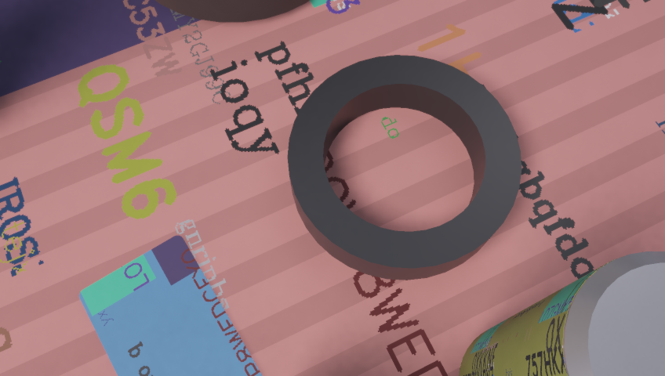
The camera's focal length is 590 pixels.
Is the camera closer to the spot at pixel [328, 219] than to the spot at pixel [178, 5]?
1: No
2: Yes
2
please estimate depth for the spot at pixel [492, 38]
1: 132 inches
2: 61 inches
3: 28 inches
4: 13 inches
4
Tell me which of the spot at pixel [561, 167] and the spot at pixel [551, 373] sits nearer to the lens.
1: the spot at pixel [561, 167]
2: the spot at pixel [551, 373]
2
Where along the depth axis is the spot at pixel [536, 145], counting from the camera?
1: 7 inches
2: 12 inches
2
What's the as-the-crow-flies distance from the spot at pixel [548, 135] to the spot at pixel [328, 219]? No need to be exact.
5 inches
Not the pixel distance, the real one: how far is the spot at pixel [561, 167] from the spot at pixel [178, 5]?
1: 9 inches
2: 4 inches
1
